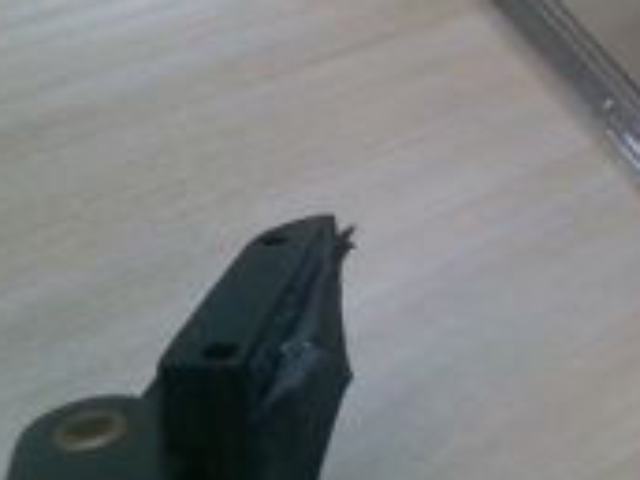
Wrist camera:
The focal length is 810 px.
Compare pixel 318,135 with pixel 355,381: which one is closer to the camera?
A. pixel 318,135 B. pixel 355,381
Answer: B
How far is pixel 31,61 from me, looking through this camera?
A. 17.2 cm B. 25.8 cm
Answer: A
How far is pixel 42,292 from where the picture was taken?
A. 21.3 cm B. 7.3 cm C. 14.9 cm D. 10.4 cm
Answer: C
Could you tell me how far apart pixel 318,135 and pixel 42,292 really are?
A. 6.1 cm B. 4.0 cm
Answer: A
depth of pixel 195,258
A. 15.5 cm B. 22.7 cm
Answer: A
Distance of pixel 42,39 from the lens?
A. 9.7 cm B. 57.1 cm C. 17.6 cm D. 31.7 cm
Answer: C
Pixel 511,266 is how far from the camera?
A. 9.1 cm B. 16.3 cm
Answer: B
